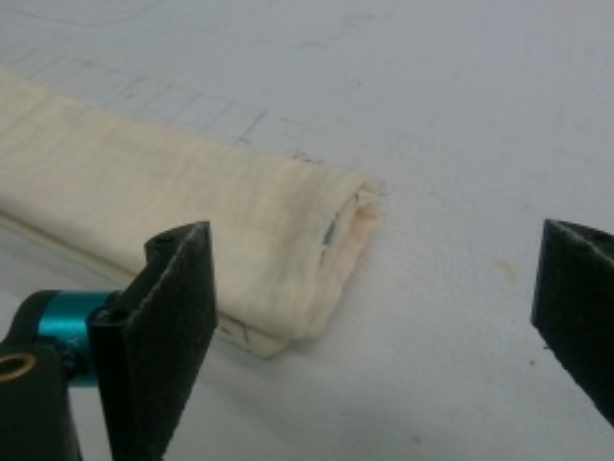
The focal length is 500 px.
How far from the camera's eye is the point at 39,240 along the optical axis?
0.190 metres

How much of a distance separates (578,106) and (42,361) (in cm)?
24.8

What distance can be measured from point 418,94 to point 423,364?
14.7cm

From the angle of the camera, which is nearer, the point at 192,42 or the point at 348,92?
the point at 348,92

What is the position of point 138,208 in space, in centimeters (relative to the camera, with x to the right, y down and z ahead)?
(-6.0, -0.8, 17.8)

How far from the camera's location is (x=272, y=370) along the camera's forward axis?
152mm

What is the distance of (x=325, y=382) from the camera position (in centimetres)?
14.8

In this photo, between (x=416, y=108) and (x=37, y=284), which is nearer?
(x=37, y=284)

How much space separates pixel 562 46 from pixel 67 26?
29.8cm

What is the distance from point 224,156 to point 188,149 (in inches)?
0.63

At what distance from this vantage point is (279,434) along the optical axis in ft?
0.454

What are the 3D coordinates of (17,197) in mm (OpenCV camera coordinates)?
(-102, -12, 177)

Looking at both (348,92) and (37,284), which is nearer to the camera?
(37,284)

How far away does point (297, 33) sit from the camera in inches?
11.65

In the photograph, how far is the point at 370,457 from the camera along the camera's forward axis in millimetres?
133

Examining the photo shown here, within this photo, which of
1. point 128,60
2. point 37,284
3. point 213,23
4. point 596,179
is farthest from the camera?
point 213,23

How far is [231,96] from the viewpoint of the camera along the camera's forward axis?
0.831ft

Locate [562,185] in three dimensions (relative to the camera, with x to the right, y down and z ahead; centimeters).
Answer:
(10.4, -1.8, 19.8)

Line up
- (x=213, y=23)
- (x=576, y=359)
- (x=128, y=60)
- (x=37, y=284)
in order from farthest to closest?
(x=213, y=23) → (x=128, y=60) → (x=37, y=284) → (x=576, y=359)

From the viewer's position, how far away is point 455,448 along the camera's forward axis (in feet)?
0.436

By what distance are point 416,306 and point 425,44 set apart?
0.177 metres

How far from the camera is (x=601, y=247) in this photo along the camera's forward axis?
0.089 meters

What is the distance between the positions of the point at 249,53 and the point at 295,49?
1.02 inches
